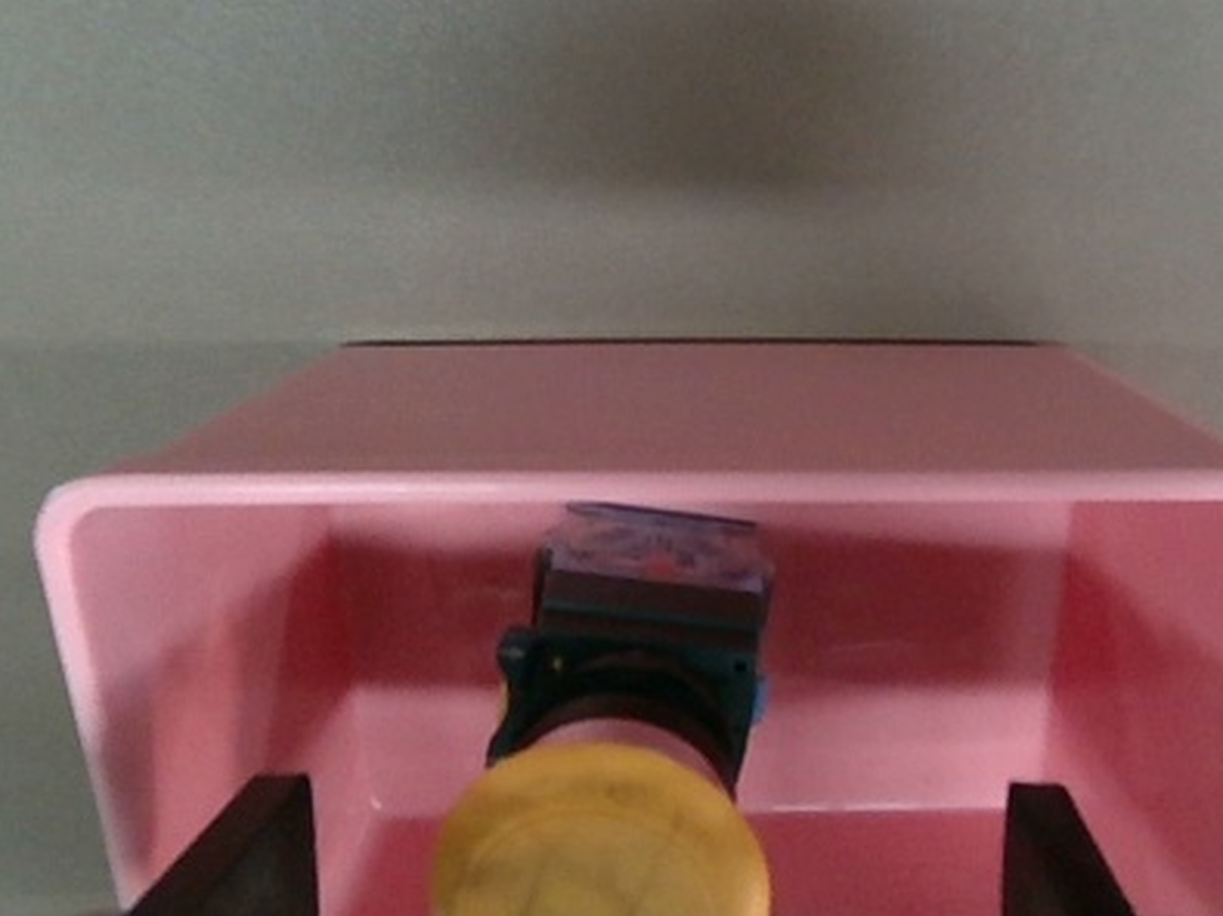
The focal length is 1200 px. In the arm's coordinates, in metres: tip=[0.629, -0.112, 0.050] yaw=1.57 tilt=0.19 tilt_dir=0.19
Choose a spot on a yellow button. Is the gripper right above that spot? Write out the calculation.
Yellow button: at (605, 883)
Where the gripper would land: (672, 815)
Error right in the image: about -0.006 m
Error up in the image: about 0.015 m (as if seen from straight overhead; perspective puts the point's pixel below the landing spot)
Image right, in the arm's axes = (cos(yaw), sin(yaw)) = (cos(1.57), sin(1.57)) = (0.001, 1.000)
Image up, in the arm's axes = (-sin(yaw), cos(yaw)) = (-1.000, 0.001)
Move = error right * image right + error up * image up = -0.006 * (0.001, 1.000) + 0.015 * (-1.000, 0.001) = (-0.015, -0.006) m
Goal = tip + move = (0.629, -0.112) + (-0.015, -0.006) = (0.614, -0.118) m
Distance to move = sqrt((-0.015)^2 + (-0.006)^2) = 0.016 m
Lined up (within 0.02 m)? 0.016 < 0.02, so yes
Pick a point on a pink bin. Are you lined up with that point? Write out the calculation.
Pink bin: at (682, 453)
Where the gripper would land: (672, 815)
Error right in the image: about 0.004 m
Error up in the image: about 0.056 m
Image right, in the arm's axes = (cos(yaw), sin(yaw)) = (cos(1.57), sin(1.57)) = (0.001, 1.000)
Image up, in the arm's axes = (-sin(yaw), cos(yaw)) = (-1.000, 0.001)
Move = error right * image right + error up * image up = 0.004 * (0.001, 1.000) + 0.056 * (-1.000, 0.001) = (-0.056, 0.004) m
Goal = tip + move = (0.629, -0.112) + (-0.056, 0.004) = (0.573, -0.108) m
Distance to move = sqrt((-0.056)^2 + 0.004^2) = 0.056 m
Lined up (within 0.02 m)? 0.056 >= 0.02, so no
